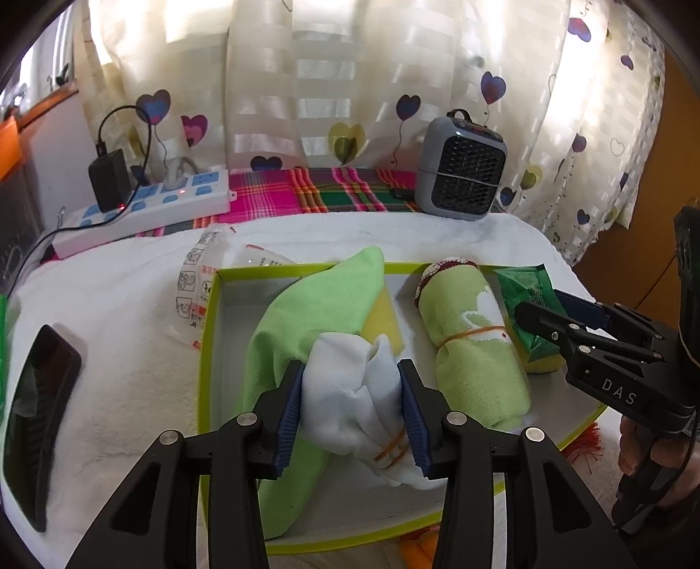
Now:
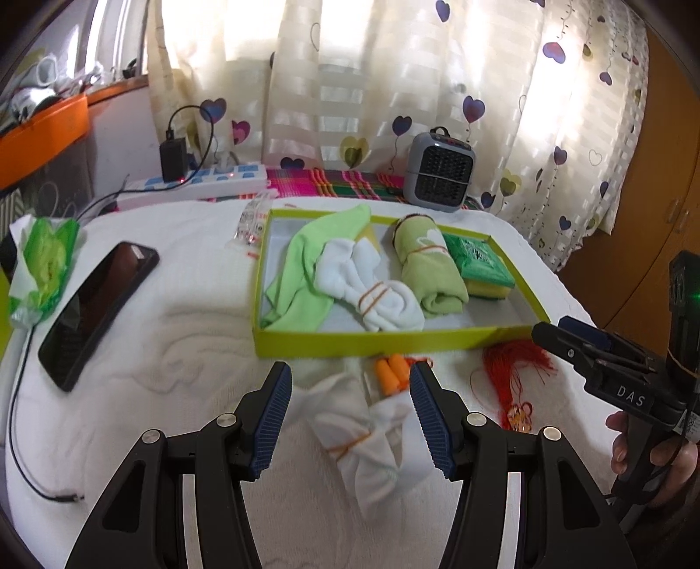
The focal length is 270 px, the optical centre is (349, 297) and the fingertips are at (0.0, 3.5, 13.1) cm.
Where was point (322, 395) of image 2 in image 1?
out of view
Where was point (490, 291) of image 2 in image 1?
[544, 365]
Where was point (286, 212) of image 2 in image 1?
[246, 270]
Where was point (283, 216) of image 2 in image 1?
[241, 278]
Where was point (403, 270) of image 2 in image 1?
[438, 361]
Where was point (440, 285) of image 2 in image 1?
[503, 411]
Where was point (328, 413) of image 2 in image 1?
out of view
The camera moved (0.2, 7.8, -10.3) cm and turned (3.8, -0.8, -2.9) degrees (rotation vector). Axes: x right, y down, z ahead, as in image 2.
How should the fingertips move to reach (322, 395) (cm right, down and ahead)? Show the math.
Match in image 1: out of view, so can't triangulate
Depth ≈ 14.4 cm
Right of the camera ≈ -1.5 cm
Down from the camera ≈ 5.5 cm
From the fingertips = (right, down, depth) − fingertips = (-1.5, 5.5, 14.4) − (0.0, 3.5, 13.1) = (-1.5, 2.0, 1.3) cm
Between the fingers? no
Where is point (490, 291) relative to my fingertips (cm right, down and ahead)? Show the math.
Match in image 1: (544, 365)
Lens distortion: too large to triangulate
Depth ≈ 25.5 cm
Right of the camera ≈ 14.8 cm
Down from the camera ≈ -0.7 cm
From the fingertips = (right, down, depth) − fingertips = (14.8, -0.7, 25.5) − (0.0, 3.5, 13.1) = (14.8, -4.2, 12.4) cm
Between the fingers? no
